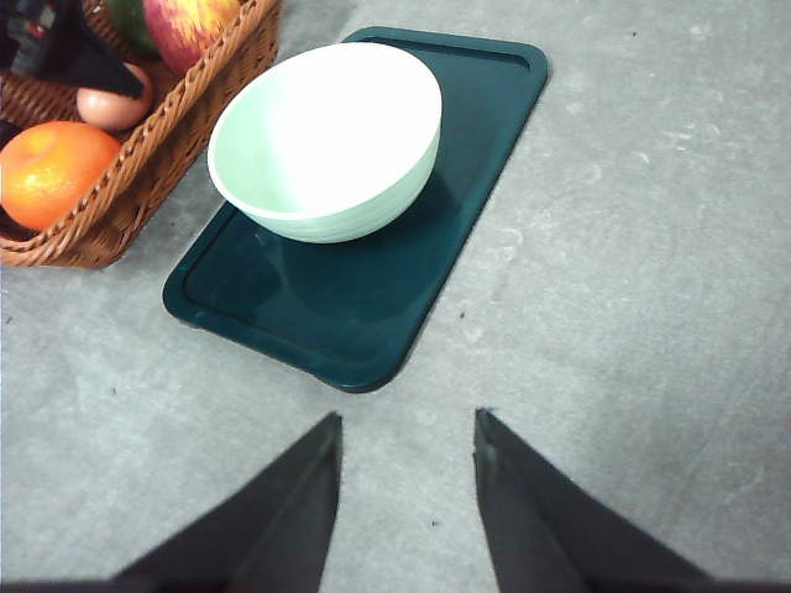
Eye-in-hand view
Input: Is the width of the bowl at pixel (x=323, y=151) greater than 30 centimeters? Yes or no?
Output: no
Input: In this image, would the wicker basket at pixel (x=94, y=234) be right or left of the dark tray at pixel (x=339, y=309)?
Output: left
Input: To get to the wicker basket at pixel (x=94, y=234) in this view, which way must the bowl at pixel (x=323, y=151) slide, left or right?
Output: left
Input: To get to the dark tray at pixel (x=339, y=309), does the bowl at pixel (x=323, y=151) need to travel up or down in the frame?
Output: down
